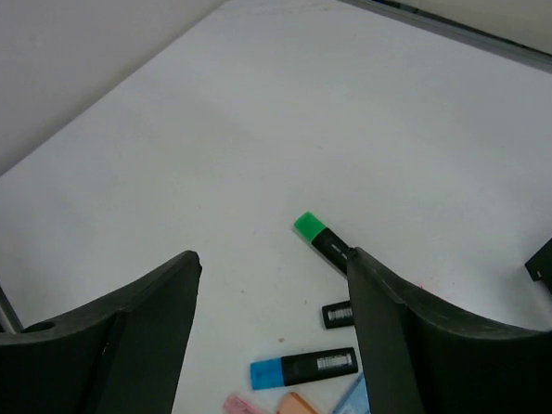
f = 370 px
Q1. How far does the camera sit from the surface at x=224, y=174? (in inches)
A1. Roughly 19.8 inches.

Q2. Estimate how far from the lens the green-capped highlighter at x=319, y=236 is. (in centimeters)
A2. Approximately 41.1 centimeters.

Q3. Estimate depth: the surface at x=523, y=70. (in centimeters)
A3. Depth: 48.3 centimeters.

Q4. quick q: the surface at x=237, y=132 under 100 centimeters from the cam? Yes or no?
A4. yes

